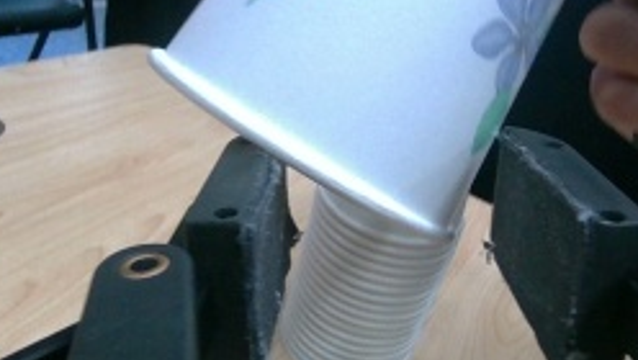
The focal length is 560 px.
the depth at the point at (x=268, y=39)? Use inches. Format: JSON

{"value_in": 3.8}

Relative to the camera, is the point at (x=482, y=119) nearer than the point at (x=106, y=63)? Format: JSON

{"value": true}

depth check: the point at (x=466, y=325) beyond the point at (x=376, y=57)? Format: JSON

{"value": true}

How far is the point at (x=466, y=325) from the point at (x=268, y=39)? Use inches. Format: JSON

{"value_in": 11.6}

